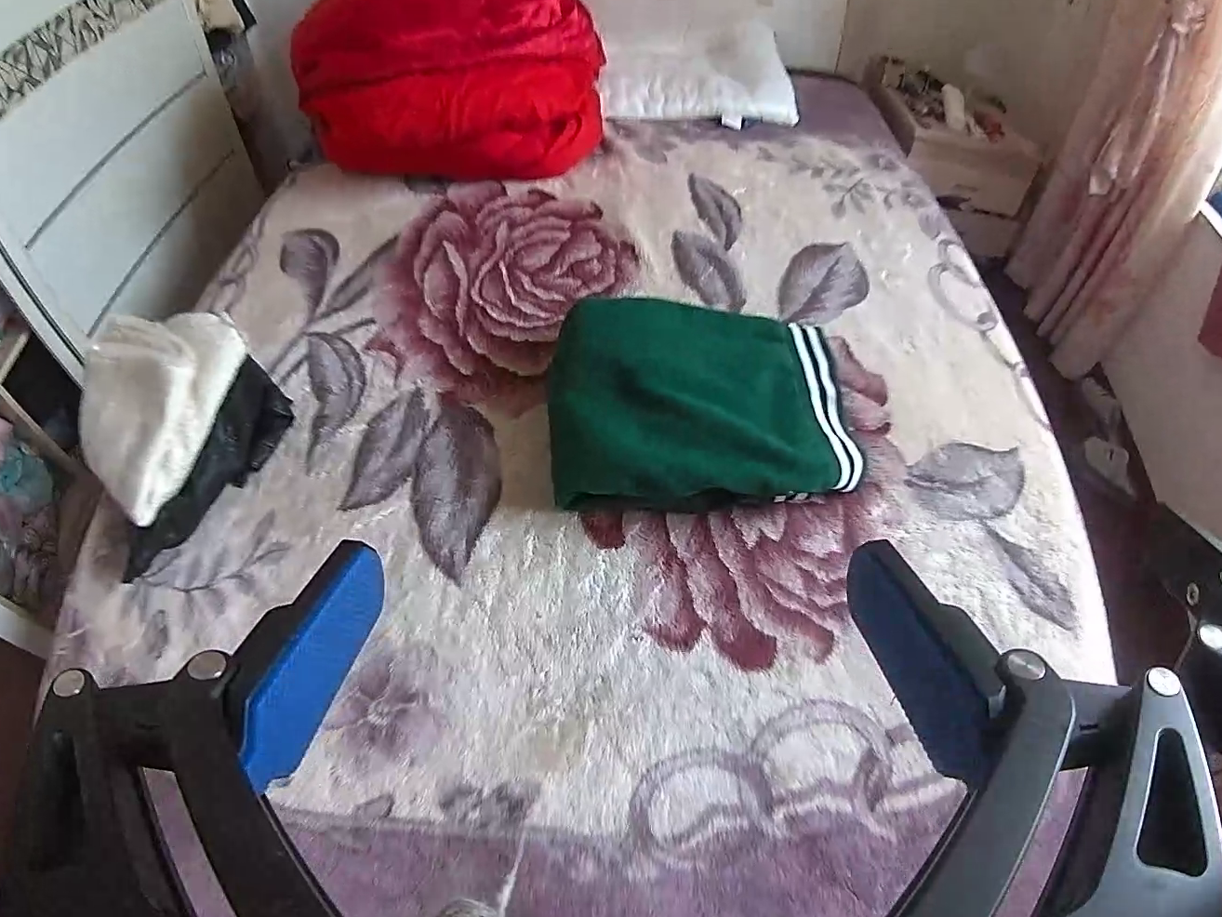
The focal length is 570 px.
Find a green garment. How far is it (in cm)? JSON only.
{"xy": [683, 407], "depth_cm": 61.2}
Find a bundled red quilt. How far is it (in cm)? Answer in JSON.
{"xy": [450, 63], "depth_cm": 86.6}
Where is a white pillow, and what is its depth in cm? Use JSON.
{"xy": [701, 82], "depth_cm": 115.8}
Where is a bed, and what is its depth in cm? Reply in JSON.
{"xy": [515, 677], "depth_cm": 49.2}
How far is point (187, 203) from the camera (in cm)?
125.5
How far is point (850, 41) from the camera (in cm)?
130.3
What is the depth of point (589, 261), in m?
0.877
